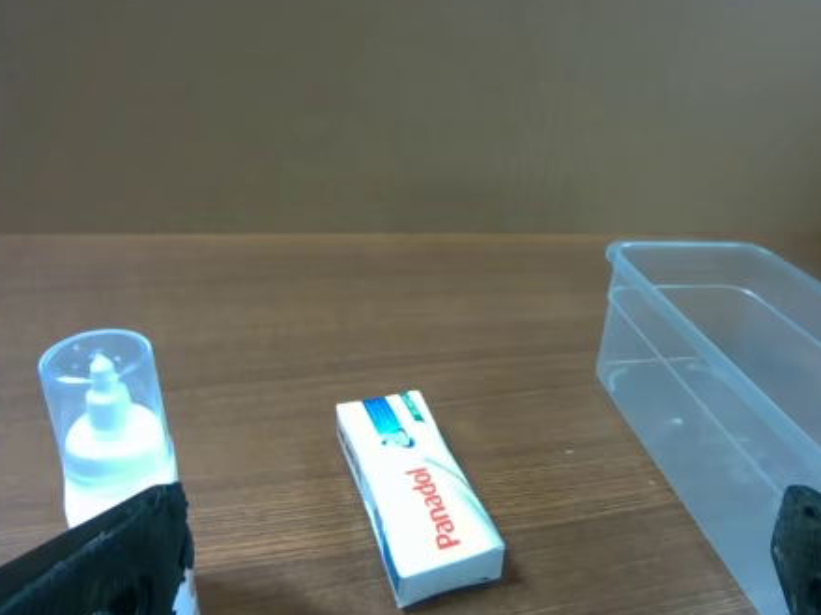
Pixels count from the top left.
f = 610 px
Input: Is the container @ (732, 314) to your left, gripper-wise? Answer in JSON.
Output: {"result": false}
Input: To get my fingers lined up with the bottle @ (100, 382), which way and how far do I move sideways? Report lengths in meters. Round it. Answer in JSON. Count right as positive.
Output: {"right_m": -0.12}
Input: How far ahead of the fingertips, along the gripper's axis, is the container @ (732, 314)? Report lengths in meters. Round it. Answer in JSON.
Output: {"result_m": 0.33}
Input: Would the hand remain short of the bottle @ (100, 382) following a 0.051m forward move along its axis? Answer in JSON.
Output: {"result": true}
